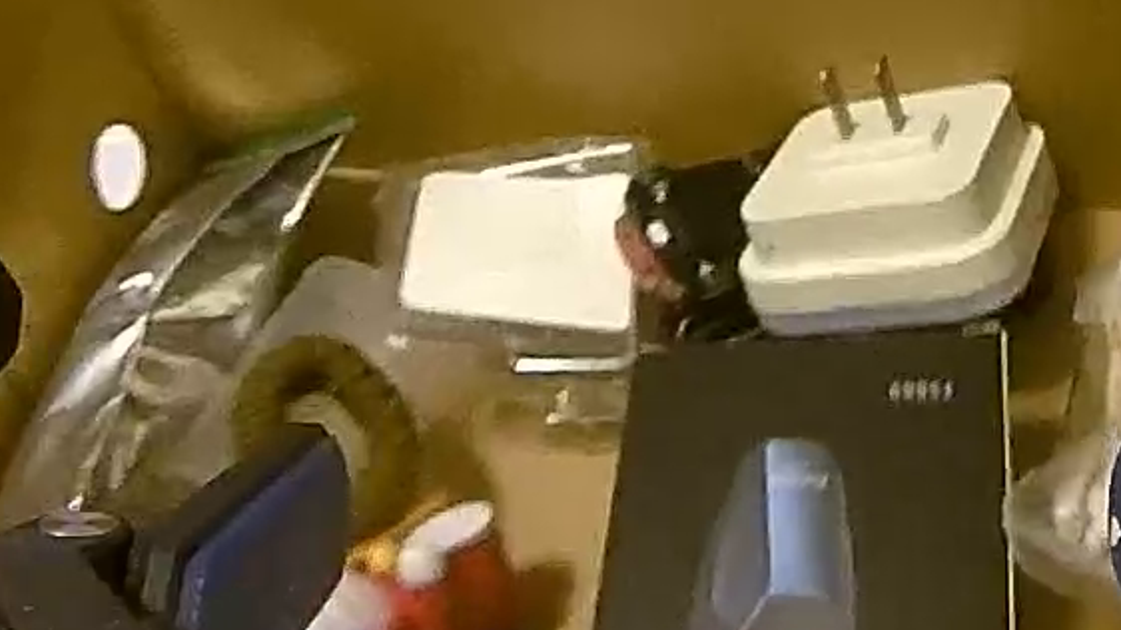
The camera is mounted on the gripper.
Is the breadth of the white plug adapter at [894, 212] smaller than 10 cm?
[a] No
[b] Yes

b

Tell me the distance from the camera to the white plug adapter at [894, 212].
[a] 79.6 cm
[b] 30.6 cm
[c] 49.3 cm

b

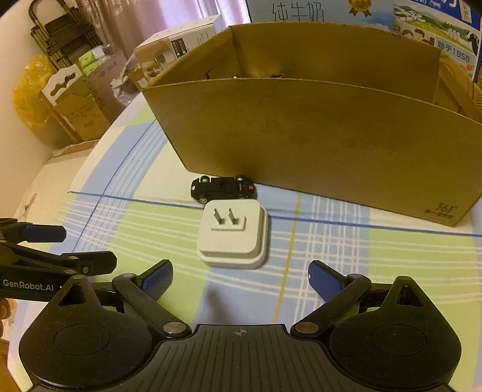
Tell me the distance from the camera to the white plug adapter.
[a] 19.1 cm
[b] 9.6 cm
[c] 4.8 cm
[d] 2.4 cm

a

